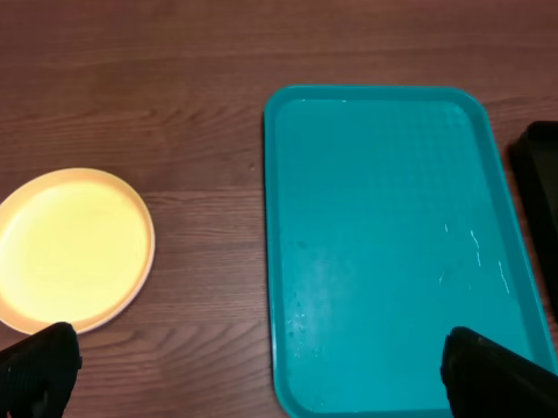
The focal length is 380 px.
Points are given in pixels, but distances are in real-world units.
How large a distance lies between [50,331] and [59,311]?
358 millimetres

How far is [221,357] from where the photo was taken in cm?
39.3

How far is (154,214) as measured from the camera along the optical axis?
1.452ft

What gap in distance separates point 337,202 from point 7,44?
509mm

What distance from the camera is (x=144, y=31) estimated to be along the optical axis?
1.776 feet

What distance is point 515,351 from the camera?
1.396 feet

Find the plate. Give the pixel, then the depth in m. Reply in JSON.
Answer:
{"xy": [65, 249], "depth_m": 0.408}

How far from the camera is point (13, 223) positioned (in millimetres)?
407

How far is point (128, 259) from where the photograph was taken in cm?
40.8

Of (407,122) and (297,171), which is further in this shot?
(407,122)

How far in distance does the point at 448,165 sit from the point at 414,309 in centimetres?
19.9

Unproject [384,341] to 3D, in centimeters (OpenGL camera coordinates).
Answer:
(11.4, -14.5, -41.4)

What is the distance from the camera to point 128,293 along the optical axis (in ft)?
1.291

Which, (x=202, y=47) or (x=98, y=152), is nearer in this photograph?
(x=98, y=152)

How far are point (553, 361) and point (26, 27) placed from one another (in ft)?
2.596

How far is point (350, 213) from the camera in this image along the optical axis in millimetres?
466

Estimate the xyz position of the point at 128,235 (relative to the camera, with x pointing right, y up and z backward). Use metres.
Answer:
(-0.170, -0.030, -0.417)

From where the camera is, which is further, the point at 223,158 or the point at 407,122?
the point at 407,122
